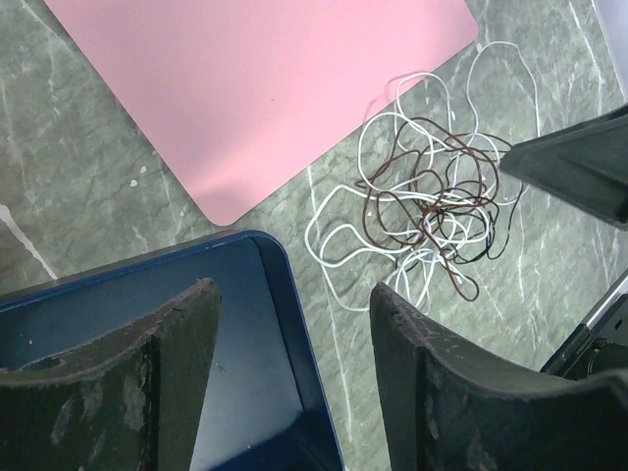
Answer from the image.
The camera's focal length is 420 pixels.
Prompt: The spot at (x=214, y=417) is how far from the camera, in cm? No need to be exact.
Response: 29 centimetres.

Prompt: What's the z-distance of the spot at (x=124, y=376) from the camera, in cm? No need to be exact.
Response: 7 centimetres.

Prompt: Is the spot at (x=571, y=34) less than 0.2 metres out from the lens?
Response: No.

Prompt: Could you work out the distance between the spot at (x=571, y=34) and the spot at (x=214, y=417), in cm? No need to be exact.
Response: 52 centimetres.

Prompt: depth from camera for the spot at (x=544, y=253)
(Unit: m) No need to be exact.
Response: 0.45 metres.

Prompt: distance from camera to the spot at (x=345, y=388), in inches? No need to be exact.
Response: 13 inches.

